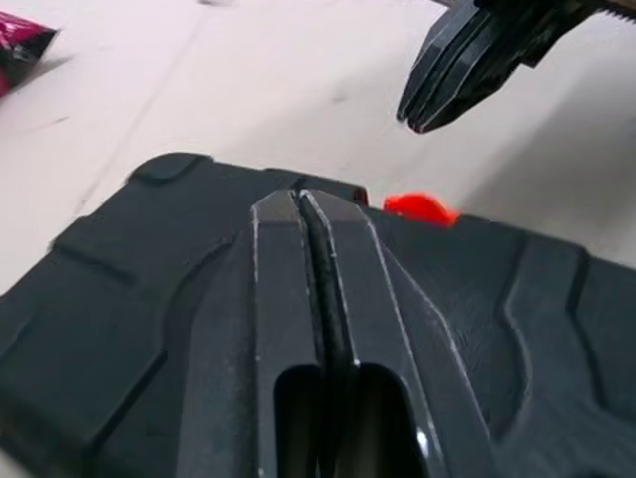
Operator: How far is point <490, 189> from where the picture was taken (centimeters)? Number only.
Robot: 27.0
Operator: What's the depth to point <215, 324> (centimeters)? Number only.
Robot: 6.2
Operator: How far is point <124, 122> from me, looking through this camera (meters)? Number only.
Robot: 0.403
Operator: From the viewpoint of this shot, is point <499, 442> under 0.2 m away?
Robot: Yep
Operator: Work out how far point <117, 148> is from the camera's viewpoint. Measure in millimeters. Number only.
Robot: 375
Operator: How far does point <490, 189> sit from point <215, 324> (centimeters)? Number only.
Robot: 23.3
